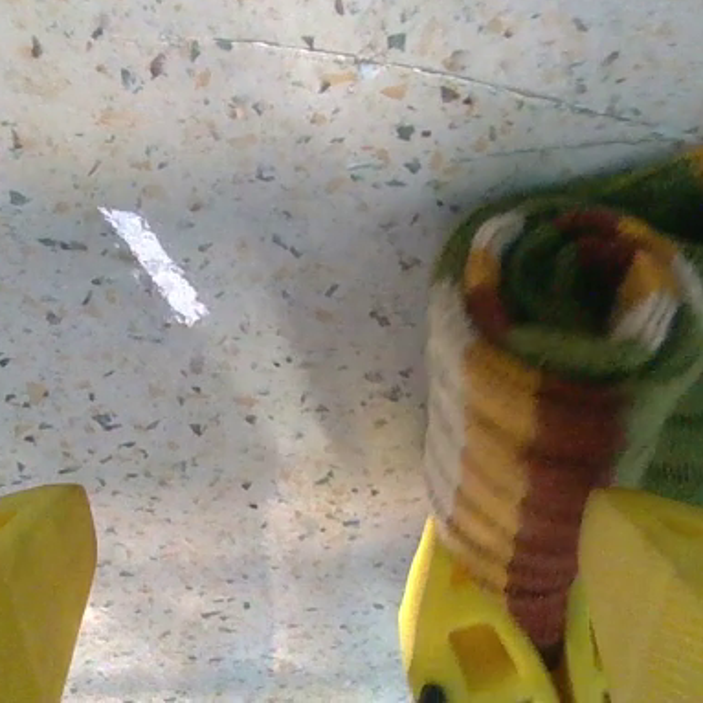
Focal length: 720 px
How would you describe where the knit at pixel (681, 327) is, relative to the fingers, on all three gripper axes in inches?
1.8 right, then 0.9 up, then 0.4 forward
